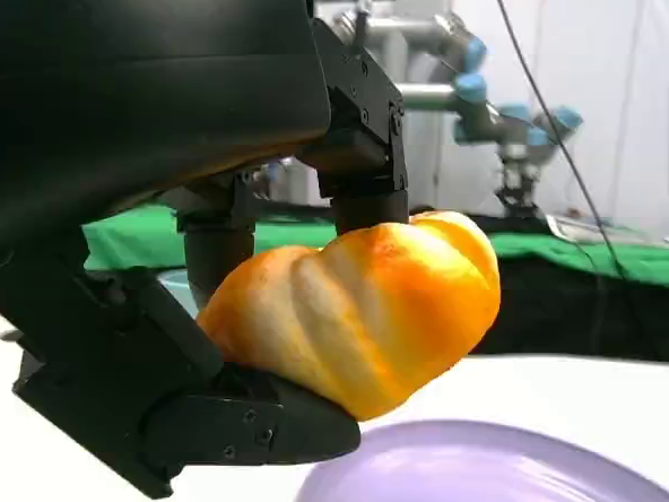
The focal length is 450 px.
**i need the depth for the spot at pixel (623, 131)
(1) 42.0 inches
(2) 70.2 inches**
(2) 70.2 inches

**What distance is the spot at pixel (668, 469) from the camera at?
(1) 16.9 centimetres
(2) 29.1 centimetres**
(2) 29.1 centimetres

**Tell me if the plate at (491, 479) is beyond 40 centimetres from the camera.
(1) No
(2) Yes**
(1) No

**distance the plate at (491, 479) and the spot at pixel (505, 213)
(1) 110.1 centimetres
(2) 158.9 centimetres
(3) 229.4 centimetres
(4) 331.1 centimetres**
(1) 110.1 centimetres

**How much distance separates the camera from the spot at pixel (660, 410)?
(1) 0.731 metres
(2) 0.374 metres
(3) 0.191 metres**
(2) 0.374 metres

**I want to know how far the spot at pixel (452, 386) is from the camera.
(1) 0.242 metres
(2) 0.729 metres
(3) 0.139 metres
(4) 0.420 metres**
(4) 0.420 metres

